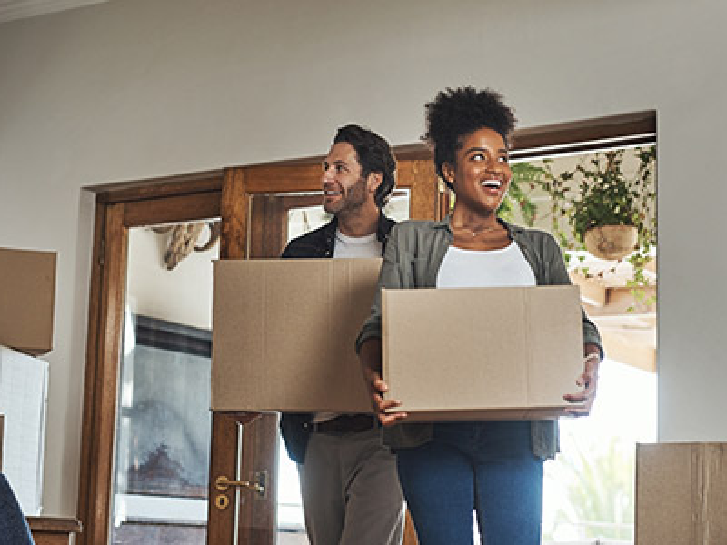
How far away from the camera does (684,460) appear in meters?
2.34

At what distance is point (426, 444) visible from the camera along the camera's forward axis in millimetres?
2313

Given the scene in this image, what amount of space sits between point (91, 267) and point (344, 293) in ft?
6.43

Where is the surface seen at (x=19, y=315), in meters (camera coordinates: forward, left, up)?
(3.20, 0.88, -0.11)

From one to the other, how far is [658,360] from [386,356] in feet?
3.90

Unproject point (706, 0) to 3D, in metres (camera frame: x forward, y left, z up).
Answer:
(3.28, -0.92, 0.73)

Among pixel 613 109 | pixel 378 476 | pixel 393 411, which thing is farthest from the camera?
pixel 613 109

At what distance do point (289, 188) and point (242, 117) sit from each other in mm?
387

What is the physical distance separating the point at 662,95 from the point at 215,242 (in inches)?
62.8

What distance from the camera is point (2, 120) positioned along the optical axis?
4.56 m

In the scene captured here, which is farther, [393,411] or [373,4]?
[373,4]

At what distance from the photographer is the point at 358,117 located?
3.78m

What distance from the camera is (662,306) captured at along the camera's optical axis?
320cm

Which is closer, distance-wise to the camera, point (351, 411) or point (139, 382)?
point (351, 411)

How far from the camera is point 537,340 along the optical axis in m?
2.26

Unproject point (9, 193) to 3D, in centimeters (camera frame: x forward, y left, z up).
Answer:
(447, 126, 28)

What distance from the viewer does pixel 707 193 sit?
10.5 ft

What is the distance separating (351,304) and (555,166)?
108 inches

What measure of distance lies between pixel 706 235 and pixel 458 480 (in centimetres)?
124

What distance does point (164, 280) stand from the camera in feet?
13.9

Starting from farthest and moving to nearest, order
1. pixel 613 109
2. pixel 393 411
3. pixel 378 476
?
pixel 613 109 > pixel 378 476 > pixel 393 411

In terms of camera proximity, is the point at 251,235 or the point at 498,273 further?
the point at 251,235

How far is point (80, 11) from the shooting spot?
177 inches
